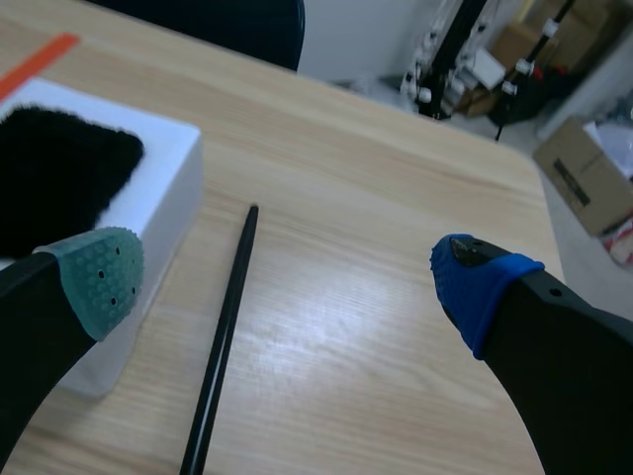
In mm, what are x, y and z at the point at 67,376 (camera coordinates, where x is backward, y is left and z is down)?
(-201, 134, 74)

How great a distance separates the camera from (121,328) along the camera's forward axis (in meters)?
0.21

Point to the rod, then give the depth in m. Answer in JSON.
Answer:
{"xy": [223, 328], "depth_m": 0.260}

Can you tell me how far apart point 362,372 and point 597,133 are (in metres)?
1.88

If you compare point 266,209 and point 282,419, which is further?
point 266,209

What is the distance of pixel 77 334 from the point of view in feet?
0.30

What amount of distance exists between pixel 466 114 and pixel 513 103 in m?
0.22

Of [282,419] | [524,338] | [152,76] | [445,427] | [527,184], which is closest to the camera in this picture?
[524,338]

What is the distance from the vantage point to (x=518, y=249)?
14.97 inches

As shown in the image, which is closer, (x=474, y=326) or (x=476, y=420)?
(x=474, y=326)

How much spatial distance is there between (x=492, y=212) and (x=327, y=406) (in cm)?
26.7

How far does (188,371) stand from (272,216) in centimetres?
14.0

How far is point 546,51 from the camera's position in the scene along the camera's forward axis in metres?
1.80

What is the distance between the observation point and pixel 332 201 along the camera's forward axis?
1.166ft

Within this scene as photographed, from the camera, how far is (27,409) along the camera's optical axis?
7.8cm

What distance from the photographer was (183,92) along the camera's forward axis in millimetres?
386

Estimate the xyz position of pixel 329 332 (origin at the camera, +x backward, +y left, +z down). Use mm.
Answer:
(-283, -5, 70)

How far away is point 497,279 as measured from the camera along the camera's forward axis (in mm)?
89
